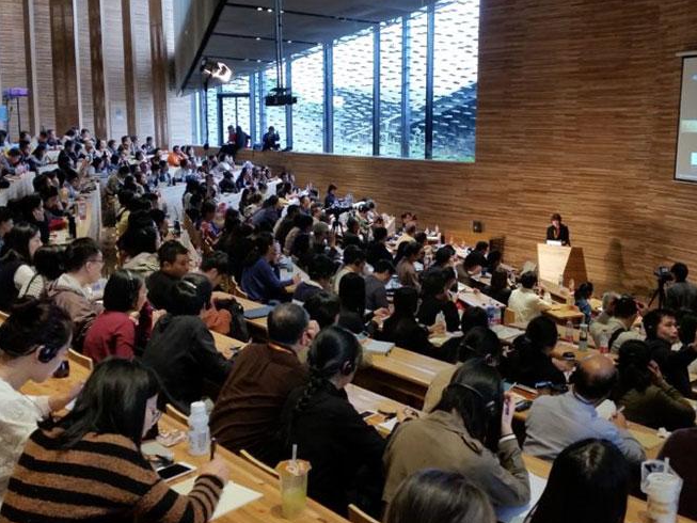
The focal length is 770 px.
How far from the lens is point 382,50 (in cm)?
1705

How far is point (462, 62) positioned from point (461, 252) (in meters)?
4.93

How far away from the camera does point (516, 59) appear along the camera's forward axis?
13.4 m

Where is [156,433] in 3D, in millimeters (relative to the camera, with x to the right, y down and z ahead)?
(-827, 744, 3384)

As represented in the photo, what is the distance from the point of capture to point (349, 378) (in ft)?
11.2

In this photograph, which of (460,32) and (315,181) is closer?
(460,32)

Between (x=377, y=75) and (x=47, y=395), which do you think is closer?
(x=47, y=395)

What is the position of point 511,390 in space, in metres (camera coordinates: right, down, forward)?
(0.98, 0.77, 4.57)

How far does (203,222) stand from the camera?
998cm

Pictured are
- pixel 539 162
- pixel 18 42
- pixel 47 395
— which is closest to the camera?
pixel 47 395

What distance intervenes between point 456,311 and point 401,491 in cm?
486

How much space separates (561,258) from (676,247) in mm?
1859

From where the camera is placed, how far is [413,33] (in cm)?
1615

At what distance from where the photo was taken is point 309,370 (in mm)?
3430

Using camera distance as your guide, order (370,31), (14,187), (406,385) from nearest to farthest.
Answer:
(406,385) < (14,187) < (370,31)

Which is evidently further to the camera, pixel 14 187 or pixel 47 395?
pixel 14 187

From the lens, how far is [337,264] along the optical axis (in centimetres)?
737

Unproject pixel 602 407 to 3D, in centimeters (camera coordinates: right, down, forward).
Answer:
(137, 78, 407)

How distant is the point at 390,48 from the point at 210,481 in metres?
15.3

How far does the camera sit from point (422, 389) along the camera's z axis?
4.85m

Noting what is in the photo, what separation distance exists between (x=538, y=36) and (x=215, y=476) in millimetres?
11829

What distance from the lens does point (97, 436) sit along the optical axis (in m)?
2.33

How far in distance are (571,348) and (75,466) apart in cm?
453
